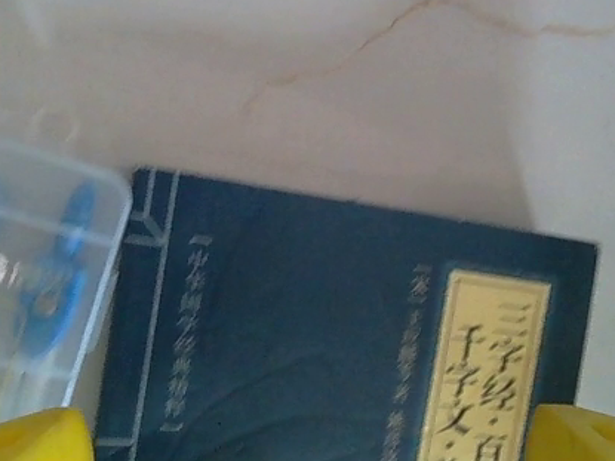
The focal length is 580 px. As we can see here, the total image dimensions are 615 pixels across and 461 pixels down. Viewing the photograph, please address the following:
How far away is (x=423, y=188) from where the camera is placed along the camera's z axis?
17.3 cm

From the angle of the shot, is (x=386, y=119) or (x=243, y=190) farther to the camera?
(x=386, y=119)

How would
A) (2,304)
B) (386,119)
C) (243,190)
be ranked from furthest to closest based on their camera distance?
(386,119)
(243,190)
(2,304)

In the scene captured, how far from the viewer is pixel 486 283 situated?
6.47 inches

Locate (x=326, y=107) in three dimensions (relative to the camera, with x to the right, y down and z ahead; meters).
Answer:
(0.005, -0.034, 0.160)

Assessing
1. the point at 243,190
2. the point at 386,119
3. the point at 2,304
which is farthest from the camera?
the point at 386,119

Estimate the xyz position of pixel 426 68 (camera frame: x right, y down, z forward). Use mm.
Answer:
(35, -47, 170)

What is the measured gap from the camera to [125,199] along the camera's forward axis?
0.434 ft

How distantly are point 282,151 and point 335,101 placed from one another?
0.02 m

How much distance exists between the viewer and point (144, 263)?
137mm

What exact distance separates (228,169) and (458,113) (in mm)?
73

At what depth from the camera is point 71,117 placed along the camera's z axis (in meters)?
0.14

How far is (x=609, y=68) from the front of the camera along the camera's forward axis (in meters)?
0.20

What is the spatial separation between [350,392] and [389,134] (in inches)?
2.86

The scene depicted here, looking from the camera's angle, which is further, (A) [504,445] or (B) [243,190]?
(A) [504,445]

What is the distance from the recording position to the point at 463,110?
17.6 centimetres

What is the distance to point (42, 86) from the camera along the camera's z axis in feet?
0.44

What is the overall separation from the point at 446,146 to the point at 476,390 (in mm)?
71

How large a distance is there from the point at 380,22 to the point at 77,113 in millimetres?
86

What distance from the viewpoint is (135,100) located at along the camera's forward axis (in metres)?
0.14

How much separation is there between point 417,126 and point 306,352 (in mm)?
72

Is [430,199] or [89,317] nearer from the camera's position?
[89,317]

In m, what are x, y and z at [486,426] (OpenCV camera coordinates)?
(0.051, 0.056, 0.167)
